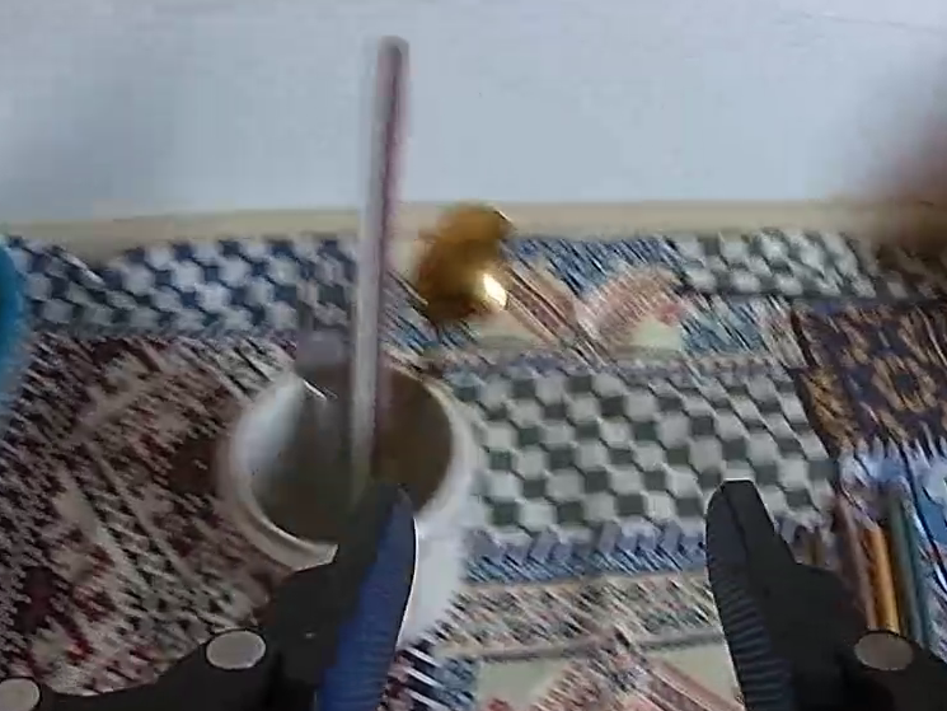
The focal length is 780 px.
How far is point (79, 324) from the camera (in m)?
0.395
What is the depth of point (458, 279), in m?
0.277
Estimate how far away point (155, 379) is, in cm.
37.9
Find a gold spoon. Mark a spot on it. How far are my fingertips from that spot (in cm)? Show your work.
Where the fingertips would meet: at (561, 511), depth ≈ 13.1 cm
Gold spoon: at (462, 270), depth ≈ 27.8 cm
Forward = object depth − fingertip depth = 27.8 − 13.1 = 14.7 cm
Right of the fingertips ≈ -3.6 cm
Down from the fingertips ≈ -4.8 cm
Distance = √(forward² + right² + down²) = √(14.7² + (-3.6)² + (-4.8)²) = 15.9 cm
